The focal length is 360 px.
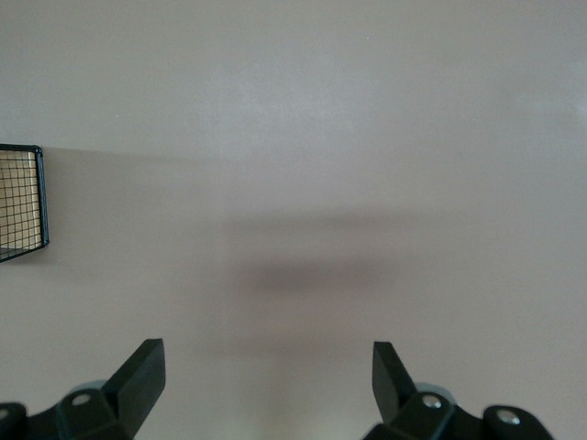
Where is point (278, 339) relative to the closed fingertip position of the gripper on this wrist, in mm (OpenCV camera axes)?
(-19, 140, 434)

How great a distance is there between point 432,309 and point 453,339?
6.8 centimetres

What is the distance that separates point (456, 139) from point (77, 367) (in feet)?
2.402

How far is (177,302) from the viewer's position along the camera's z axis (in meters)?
0.587

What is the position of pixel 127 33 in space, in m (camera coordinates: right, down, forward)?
(-0.248, -0.277, 0.517)

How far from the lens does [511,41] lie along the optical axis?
0.517m

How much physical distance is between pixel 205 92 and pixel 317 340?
0.436m

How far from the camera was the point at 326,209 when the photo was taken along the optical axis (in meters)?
0.560

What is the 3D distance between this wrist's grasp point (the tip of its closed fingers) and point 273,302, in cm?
43.0

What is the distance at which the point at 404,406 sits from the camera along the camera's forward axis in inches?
4.16

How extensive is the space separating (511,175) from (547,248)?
0.138 m

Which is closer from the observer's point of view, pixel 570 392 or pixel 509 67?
pixel 509 67

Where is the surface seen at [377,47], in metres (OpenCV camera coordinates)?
(0.120, -0.257, 0.519)

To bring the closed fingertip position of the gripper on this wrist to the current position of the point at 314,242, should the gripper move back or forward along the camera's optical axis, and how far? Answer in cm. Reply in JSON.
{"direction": "forward", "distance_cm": 40.5}

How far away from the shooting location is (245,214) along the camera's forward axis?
0.562m

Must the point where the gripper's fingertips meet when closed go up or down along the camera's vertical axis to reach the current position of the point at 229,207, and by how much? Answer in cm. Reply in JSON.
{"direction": "up", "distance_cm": 8.1}

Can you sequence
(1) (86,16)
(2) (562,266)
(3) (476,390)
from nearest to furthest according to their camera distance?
(1) (86,16) → (2) (562,266) → (3) (476,390)

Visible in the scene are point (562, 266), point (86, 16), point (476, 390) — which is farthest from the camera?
point (476, 390)

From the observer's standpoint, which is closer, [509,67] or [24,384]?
[509,67]

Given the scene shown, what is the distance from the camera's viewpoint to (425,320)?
0.591m

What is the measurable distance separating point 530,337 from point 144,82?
0.749 m

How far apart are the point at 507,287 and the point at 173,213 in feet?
1.828

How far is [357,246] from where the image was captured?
570 mm

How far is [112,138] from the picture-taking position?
1.779ft

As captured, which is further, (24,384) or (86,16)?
(24,384)

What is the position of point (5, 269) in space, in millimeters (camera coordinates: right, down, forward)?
(-478, 78, 578)

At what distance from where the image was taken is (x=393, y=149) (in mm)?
544
